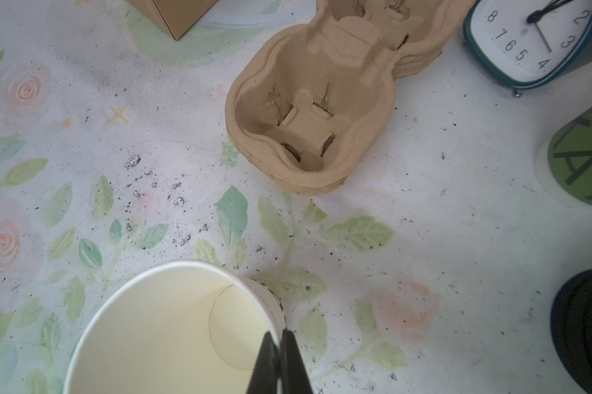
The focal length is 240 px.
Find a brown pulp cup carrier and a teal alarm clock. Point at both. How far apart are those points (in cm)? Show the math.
Brown pulp cup carrier: pixel (310, 102), depth: about 20.6 cm
Teal alarm clock: pixel (535, 31), depth: about 17.4 cm
Offset in the image plane: about 16.5 cm
Depth offset = 20.6 - 17.4 = 3.2 cm
Straight-line distance = sqrt(offset in the image plane^2 + depth offset^2) = sqrt(16.5^2 + 3.2^2) = 16.8 cm
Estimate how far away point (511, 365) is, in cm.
16.9
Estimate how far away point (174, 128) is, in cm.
24.8
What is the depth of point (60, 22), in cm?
30.5
